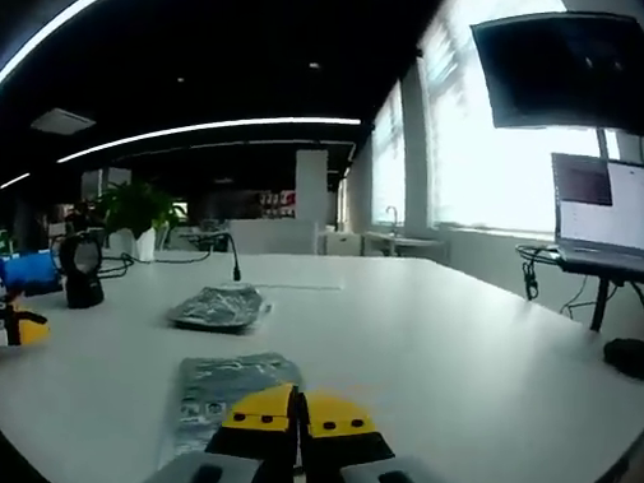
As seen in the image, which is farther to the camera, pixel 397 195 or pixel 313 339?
pixel 397 195

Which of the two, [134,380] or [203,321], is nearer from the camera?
[134,380]

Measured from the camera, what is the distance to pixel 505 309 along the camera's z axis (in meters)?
0.439

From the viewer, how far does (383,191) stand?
374.4 centimetres

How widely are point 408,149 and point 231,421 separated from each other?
9.301ft

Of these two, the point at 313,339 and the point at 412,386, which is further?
the point at 313,339

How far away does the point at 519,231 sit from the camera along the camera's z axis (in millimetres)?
1080

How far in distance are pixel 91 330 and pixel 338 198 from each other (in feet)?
17.637

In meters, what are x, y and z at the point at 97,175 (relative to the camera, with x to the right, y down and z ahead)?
(-4.468, -1.433, 3.922)

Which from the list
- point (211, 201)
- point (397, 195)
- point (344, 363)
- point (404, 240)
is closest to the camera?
point (344, 363)

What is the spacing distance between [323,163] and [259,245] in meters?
4.266

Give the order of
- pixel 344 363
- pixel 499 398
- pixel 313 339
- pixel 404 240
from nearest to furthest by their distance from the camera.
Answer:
pixel 499 398 → pixel 344 363 → pixel 313 339 → pixel 404 240

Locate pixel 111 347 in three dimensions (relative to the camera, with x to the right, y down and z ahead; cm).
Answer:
(-25.2, 12.4, 23.2)

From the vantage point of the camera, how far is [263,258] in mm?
1011

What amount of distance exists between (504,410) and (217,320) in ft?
1.179

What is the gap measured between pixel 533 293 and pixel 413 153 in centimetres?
217.5

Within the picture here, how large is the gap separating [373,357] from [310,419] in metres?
0.228

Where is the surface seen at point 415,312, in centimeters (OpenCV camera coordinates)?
(16.3, 12.2, 43.9)

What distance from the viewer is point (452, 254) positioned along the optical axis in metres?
1.711

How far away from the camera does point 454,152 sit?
1734mm

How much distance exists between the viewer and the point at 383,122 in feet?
11.687

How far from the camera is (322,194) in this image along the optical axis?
5.319 meters

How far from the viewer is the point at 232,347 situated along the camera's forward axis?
0.289 meters
